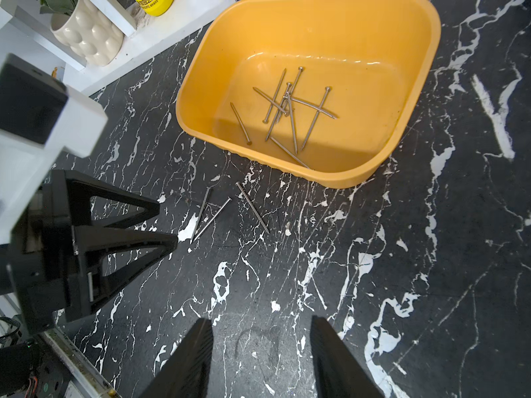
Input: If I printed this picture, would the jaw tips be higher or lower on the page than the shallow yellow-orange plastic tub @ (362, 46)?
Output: lower
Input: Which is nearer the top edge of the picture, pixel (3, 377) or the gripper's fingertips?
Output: the gripper's fingertips
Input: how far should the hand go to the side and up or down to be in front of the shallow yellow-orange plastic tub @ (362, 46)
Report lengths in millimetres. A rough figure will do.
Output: 105 mm to the right, 120 mm up
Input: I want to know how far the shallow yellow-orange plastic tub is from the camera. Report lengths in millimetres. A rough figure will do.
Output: around 237 mm
